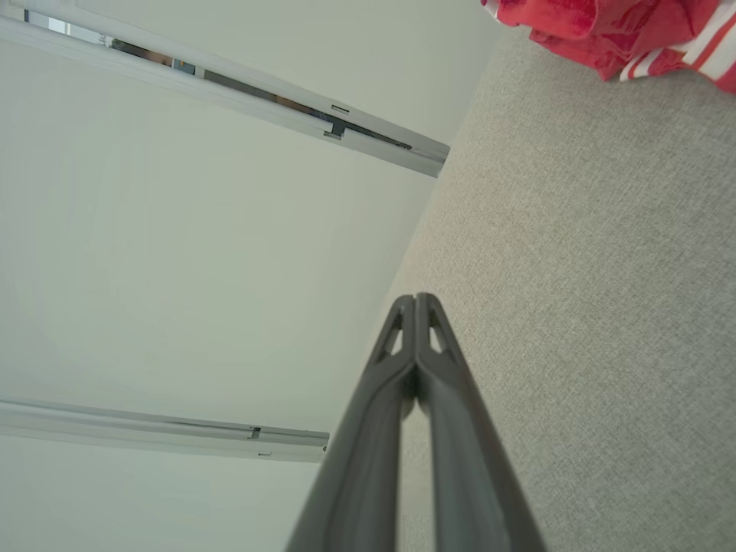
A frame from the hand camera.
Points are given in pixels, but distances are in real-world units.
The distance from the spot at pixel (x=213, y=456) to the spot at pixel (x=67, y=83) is 0.95m.
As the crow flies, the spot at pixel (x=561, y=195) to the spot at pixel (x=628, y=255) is 0.07m.
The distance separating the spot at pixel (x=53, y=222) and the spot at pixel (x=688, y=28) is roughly 1.04m.
